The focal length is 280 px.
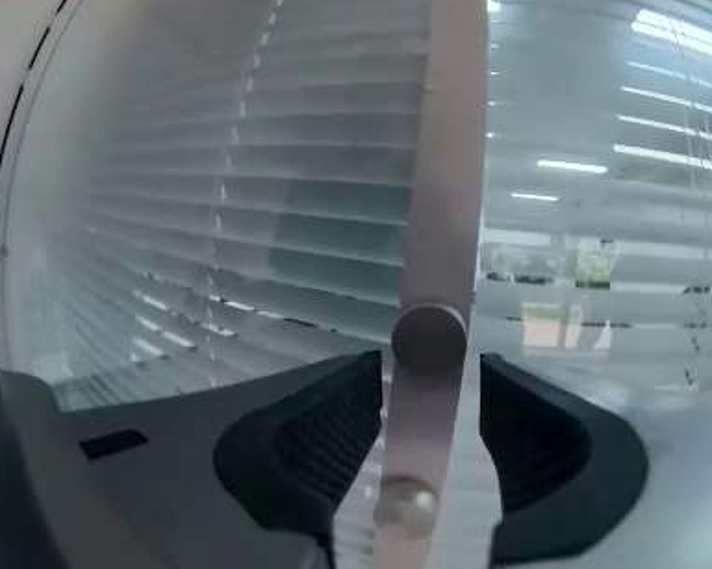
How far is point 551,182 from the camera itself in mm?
118

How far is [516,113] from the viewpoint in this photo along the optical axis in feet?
0.385

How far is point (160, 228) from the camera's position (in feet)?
0.782

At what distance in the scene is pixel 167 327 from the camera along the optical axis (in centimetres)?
24.3

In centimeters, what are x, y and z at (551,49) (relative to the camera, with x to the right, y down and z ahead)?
(11.2, -13.6, 10.0)

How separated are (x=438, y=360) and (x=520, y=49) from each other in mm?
179

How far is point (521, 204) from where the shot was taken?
12.6 cm

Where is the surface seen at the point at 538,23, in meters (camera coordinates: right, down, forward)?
(0.107, -0.158, 0.098)

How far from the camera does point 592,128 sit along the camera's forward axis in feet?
0.337

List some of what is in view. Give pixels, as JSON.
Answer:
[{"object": "round knob", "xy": [431, 338]}]

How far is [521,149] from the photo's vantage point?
12.0cm

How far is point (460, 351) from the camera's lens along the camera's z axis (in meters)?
0.108
